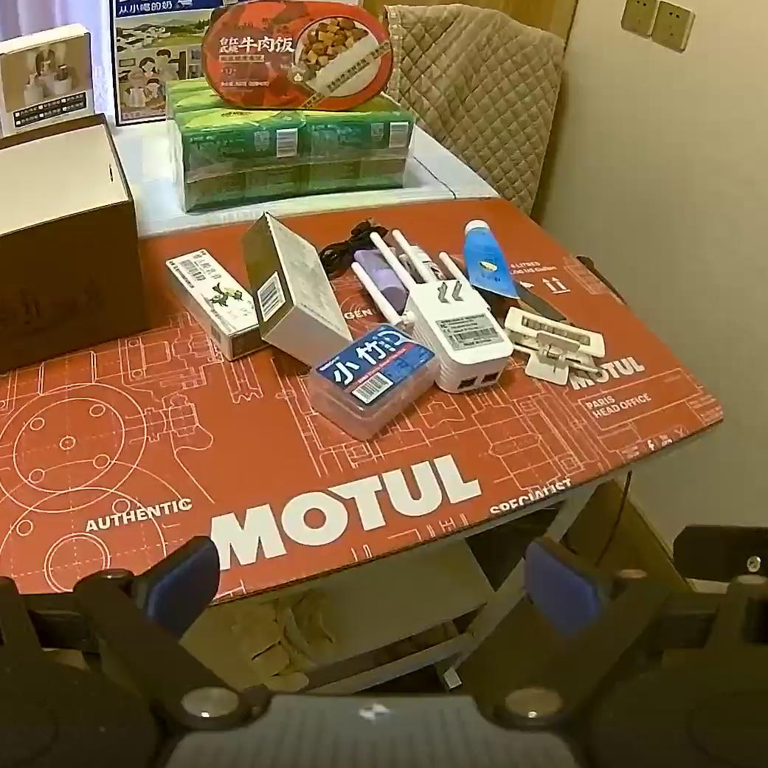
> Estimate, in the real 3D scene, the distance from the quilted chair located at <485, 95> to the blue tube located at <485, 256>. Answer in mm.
~660 mm
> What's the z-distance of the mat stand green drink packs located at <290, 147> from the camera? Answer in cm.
~54.5 cm
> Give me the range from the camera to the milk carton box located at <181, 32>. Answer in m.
~0.650 m
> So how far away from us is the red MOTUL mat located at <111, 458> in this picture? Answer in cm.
~33.5 cm
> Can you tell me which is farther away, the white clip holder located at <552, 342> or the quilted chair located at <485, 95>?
the quilted chair
